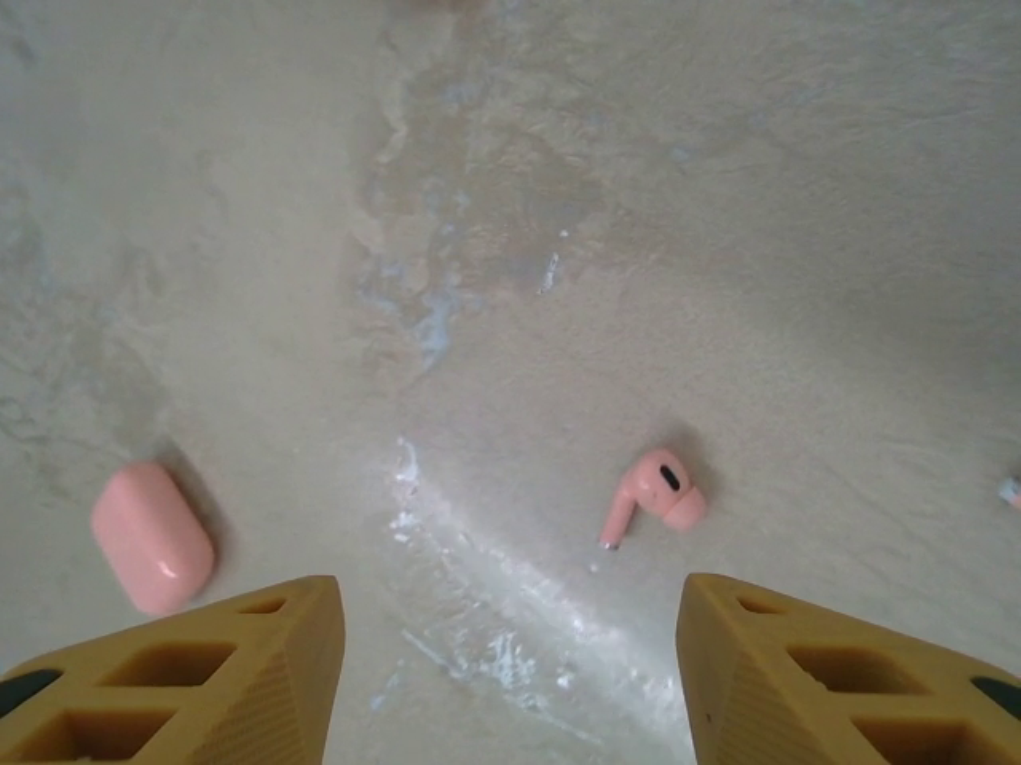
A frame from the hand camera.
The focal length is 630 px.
With the gripper opened to 3cm, will the closed case at (152, 537) fit between the fingers?
no
